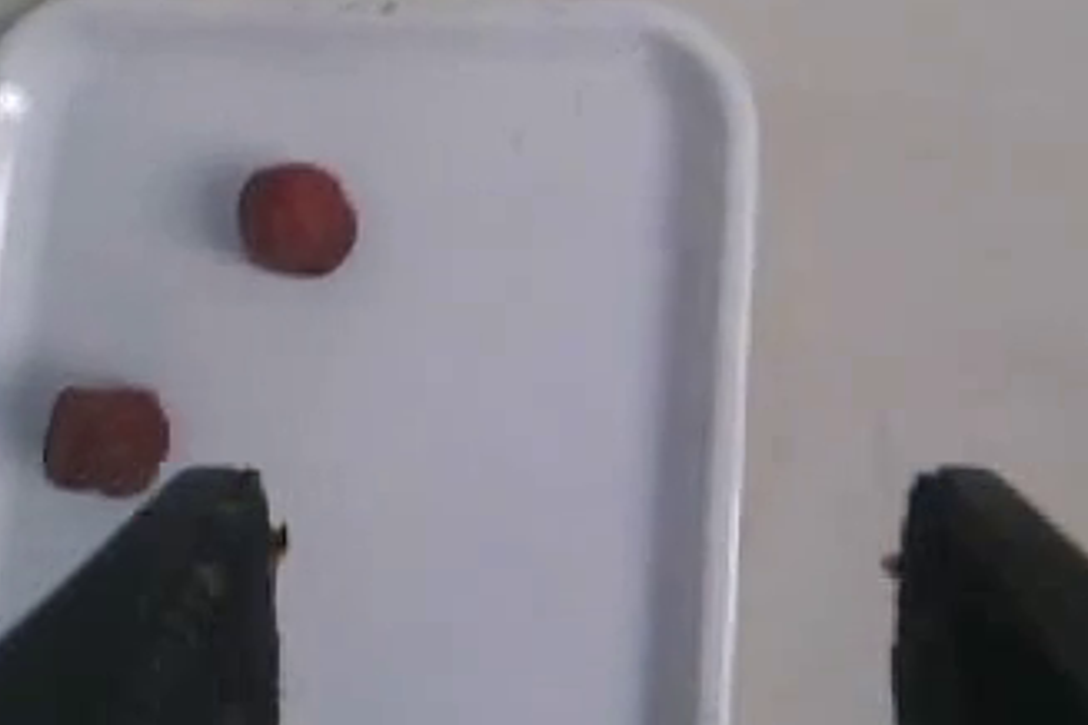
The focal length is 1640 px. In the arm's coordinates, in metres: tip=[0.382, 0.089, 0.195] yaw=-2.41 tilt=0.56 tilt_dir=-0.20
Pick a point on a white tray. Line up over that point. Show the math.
White tray: pixel (487, 420)
Where the gripper would land: (950, 394)
Offset right in the image ≈ -0.096 m
Offset up in the image ≈ -0.009 m
Image right, in the arm's axes = (cos(yaw), sin(yaw)) = (cos(-2.41), sin(-2.41)) = (-0.744, -0.668)
Image up, in the arm's axes = (-sin(yaw), cos(yaw)) = (0.668, -0.744)
Move = offset right × image right + offset up × image up = -0.096 × (-0.744, -0.668) + (-0.009) × (0.668, -0.744) = (0.065, 0.071) m
Target = tip + move = (0.382, 0.089) + (0.065, 0.071) = (0.447, 0.160) m
Length of the move = √(0.065² + 0.071²) = 0.096 m
Lined up before moving (within 0.02 m)? 0.096 ≥ 0.02, so no
